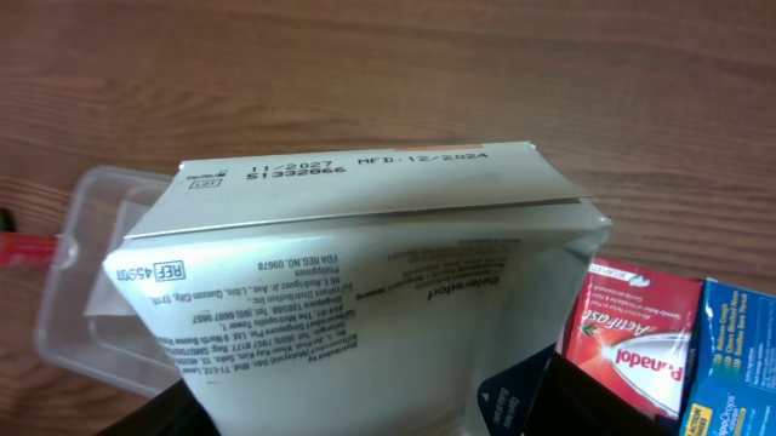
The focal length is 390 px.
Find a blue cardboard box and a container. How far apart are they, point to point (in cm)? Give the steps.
Blue cardboard box: pixel (731, 403), depth ≈ 23.5 cm
Container: pixel (95, 339), depth ≈ 27.1 cm
Gap across the image ≈ 41.1 cm
Depth gap = 27.1 - 23.5 = 3.6 cm
Total distance = √(gap across the image² + depth gap²) = √(41.1² + 3.6²) = 41.3 cm
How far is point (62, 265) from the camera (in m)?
0.264
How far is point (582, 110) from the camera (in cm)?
30.9
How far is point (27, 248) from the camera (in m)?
0.339
